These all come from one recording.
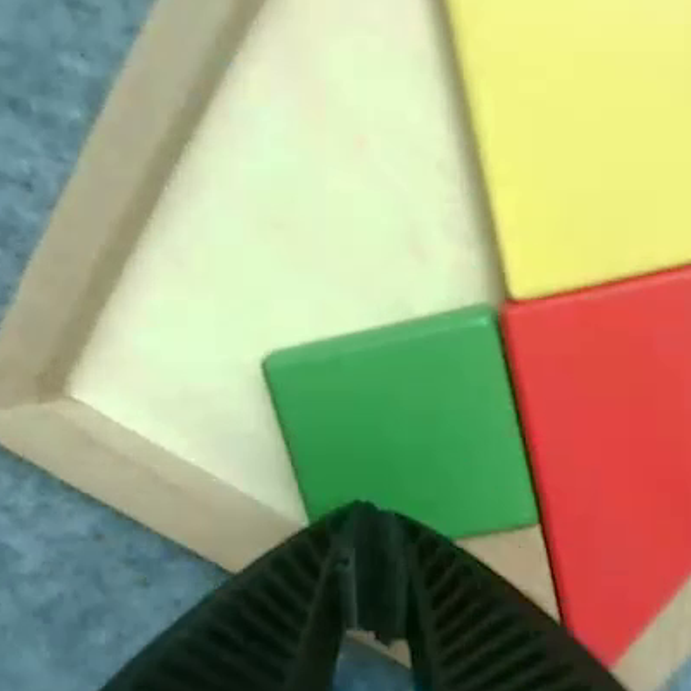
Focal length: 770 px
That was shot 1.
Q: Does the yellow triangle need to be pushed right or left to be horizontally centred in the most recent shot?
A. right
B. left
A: B.
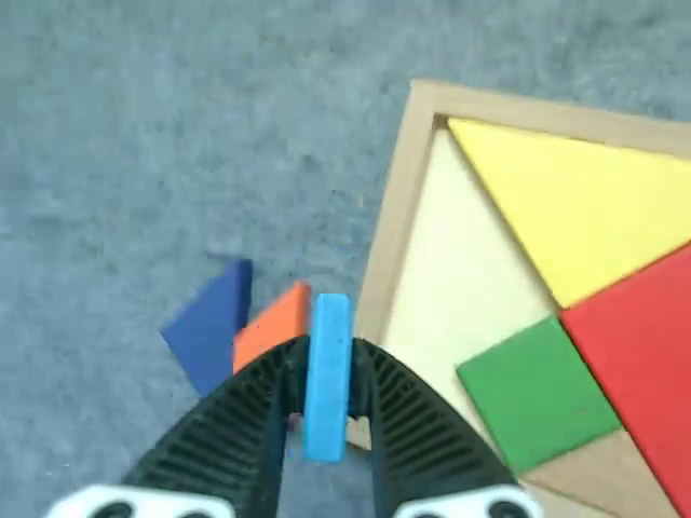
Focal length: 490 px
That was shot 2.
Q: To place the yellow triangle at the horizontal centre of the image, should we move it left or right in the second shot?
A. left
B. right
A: A.
